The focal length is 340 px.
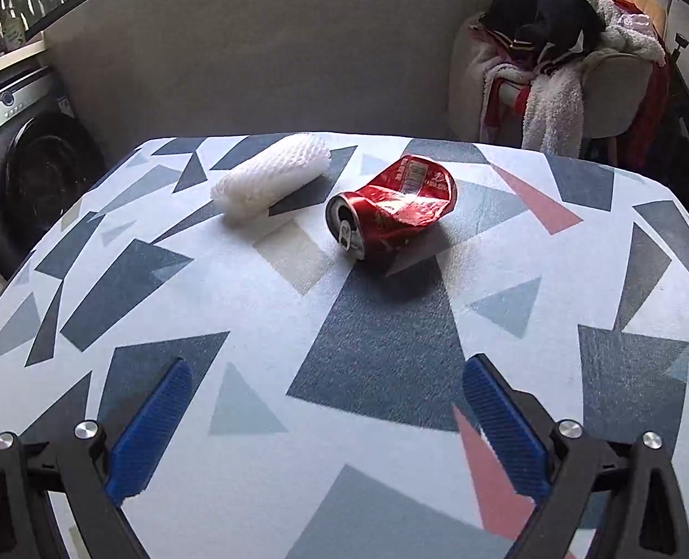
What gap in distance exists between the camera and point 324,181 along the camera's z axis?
36.5cm

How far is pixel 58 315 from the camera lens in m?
0.28

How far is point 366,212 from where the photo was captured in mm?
233

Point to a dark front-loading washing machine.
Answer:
(26,172)

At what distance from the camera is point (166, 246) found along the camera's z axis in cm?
32.8

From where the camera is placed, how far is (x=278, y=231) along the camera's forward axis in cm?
31.5

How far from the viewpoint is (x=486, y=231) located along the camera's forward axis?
276mm

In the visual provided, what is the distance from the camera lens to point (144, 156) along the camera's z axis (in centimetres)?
52.3

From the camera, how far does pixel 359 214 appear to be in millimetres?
233

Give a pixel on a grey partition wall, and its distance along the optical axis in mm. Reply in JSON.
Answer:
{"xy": [274, 56], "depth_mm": 876}

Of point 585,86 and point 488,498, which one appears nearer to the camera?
point 488,498

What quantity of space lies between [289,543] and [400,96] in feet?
3.93

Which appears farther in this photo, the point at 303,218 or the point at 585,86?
the point at 585,86

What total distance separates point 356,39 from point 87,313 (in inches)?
40.70

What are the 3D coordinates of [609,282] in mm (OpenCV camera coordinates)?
(218, 5, 215)

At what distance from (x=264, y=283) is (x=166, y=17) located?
101.9 centimetres

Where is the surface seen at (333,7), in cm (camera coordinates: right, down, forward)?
(-2.2, -81.8, 78.2)

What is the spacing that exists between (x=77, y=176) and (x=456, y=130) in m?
1.29

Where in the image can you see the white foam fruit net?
(272, 181)

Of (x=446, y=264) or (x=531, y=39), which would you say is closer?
(x=446, y=264)
